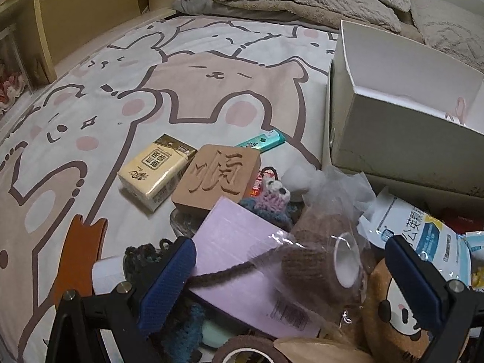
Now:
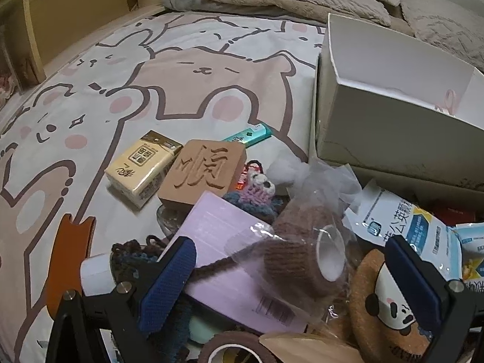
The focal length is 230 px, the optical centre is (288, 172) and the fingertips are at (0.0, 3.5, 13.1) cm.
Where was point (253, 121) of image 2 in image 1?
[267, 127]
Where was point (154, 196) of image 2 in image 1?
[167, 200]
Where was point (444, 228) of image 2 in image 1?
[454, 236]
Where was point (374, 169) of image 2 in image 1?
[387, 177]
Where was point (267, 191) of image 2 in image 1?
[283, 197]
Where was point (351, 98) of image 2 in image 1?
[366, 108]
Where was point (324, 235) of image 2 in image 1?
[342, 243]
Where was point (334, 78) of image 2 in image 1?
[351, 87]
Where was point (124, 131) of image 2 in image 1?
[136, 134]
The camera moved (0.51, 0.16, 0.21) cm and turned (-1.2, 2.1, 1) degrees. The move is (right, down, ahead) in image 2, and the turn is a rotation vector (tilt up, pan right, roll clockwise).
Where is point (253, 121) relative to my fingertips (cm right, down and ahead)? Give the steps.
Match in image 1: (267, 127)
Lens distortion: small
With the camera's turn undone = (267, 127) rotated by (1.2, -2.1, -1) degrees = (258, 122)
Disparity in x = 258 − 253 = 5 px, too small to triangulate
Depth ≈ 28.1 cm
Right of the camera ≈ -4.4 cm
Down from the camera ≈ -6.4 cm
Offset = (right, down, depth) − fingertips = (-4.4, -6.4, 28.1) − (0.0, 3.5, 13.1) = (-4.4, -9.9, 15.0) cm
Would the fingertips close on that exact spot? no
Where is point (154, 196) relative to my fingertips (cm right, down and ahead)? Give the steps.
Match in image 1: (167, 200)
Lens distortion: too large to triangulate
Depth ≈ 18.5 cm
Right of the camera ≈ -12.4 cm
Down from the camera ≈ 2.2 cm
Offset = (right, down, depth) − fingertips = (-12.4, 2.2, 18.5) − (0.0, 3.5, 13.1) = (-12.4, -1.3, 5.4) cm
Would the fingertips close on that exact spot? no
